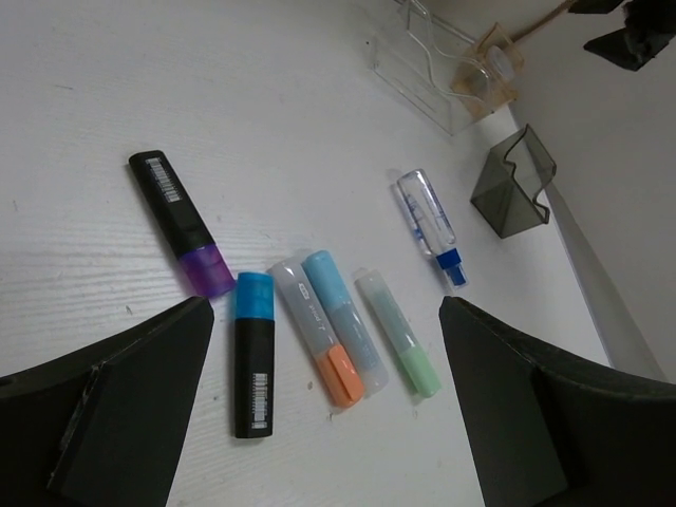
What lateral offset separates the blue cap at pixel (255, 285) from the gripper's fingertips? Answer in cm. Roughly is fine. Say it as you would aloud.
Five centimetres left
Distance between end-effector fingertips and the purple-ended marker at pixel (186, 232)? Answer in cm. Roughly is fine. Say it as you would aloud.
Fifteen centimetres
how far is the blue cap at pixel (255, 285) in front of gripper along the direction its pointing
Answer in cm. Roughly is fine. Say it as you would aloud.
Eight centimetres
